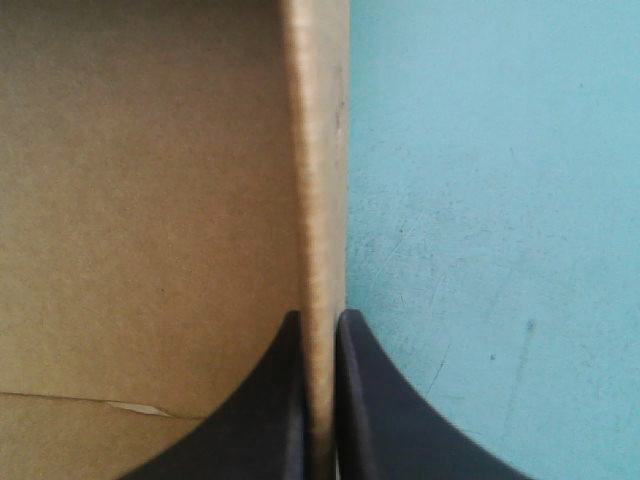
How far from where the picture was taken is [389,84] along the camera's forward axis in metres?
0.449

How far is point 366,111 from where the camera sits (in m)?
0.442

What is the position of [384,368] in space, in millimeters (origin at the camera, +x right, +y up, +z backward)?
(12, -28, -91)

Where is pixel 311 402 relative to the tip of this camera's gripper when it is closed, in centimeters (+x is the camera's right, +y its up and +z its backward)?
(-0.3, -0.1, 3.3)

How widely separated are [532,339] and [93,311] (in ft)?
1.013

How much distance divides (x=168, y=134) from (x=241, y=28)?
4.4 centimetres

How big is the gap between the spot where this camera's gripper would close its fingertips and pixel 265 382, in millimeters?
38

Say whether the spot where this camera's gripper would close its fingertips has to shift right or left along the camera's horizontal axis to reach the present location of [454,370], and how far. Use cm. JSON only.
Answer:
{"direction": "right", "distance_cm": 9.9}

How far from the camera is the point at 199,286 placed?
18.7 cm

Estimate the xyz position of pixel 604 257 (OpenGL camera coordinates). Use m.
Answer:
(0.221, -0.031, -0.385)

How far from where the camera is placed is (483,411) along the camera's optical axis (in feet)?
1.170

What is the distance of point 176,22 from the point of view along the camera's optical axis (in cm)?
16.6

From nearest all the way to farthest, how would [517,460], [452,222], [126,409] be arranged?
[126,409]
[517,460]
[452,222]

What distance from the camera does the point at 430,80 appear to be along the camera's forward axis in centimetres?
44.7

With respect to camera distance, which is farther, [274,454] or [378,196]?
[378,196]

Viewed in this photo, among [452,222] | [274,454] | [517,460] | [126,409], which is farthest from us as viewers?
[452,222]

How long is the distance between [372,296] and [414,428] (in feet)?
1.049

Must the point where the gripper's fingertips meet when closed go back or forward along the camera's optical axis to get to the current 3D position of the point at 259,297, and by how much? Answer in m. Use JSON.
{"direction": "forward", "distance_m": 0.065}

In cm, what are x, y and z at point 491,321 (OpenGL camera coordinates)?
(13.1, -7.9, -37.6)

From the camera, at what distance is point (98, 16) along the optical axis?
166 millimetres

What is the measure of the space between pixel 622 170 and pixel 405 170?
0.571 feet

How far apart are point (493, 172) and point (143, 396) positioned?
0.325 meters

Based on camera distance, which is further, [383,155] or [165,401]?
[383,155]

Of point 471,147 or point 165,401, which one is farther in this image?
point 471,147

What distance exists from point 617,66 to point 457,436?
468mm

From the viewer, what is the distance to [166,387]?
0.196 metres

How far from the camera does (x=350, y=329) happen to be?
0.107m
